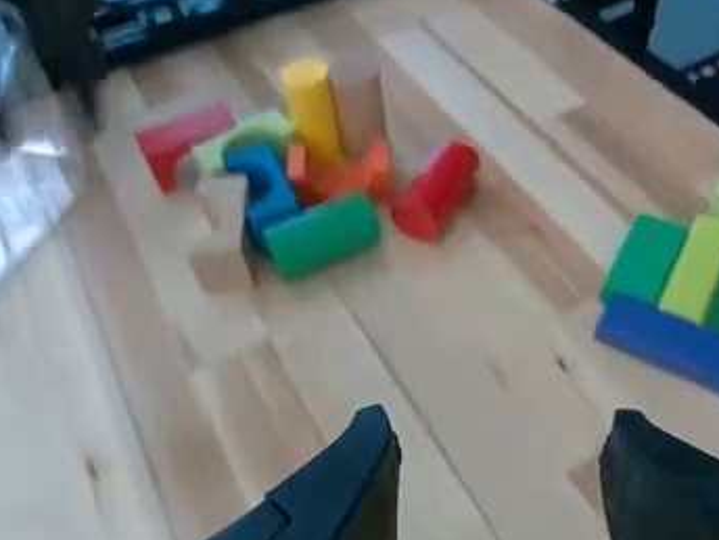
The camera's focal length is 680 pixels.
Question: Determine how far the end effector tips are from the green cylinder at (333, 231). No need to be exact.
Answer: Roughly 28 cm.

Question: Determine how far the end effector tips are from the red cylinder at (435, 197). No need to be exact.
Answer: Roughly 29 cm.

